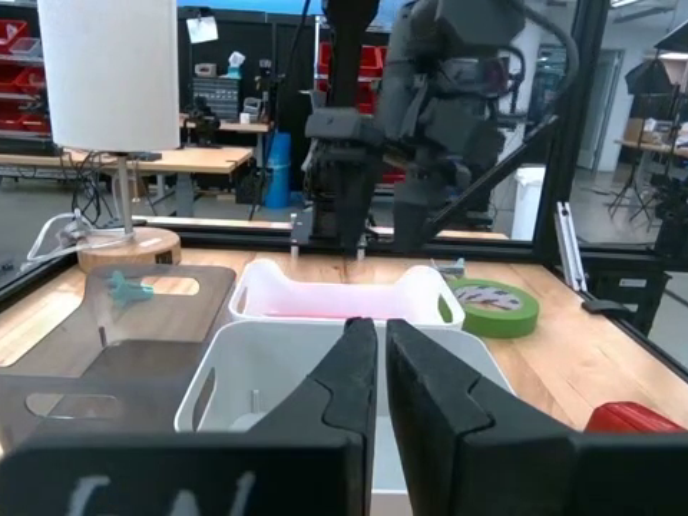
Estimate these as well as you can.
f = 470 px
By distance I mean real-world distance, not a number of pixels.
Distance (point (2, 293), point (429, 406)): 62 cm
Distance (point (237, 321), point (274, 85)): 454 cm
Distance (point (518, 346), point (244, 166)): 200 cm
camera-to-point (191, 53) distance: 467 cm
